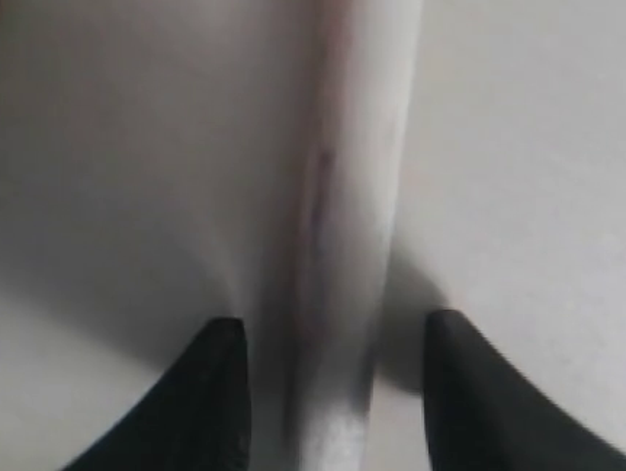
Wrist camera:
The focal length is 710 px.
### depth from camera for the stick @ x=363, y=138
4.3 inches

### Compute the norm of the vector from the stick @ x=363, y=138 to the spot at pixel x=37, y=137.
2.1 inches

### From the viewpoint of this shot, is the spot at pixel x=16, y=374 under 9.5 inches away? Answer yes or no.
Yes

### What is the true 3D distance from the spot at pixel x=282, y=108 to the spot at pixel x=403, y=326?
1.7 inches

### Please tell me the depth of the spot at pixel x=217, y=310 as seen from the camera.
4.9 inches

### Where along the depth axis is the spot at pixel x=37, y=137, counting from the camera?
4.5 inches

### How far does the camera sit from the spot at pixel x=282, y=108?
4.4 inches

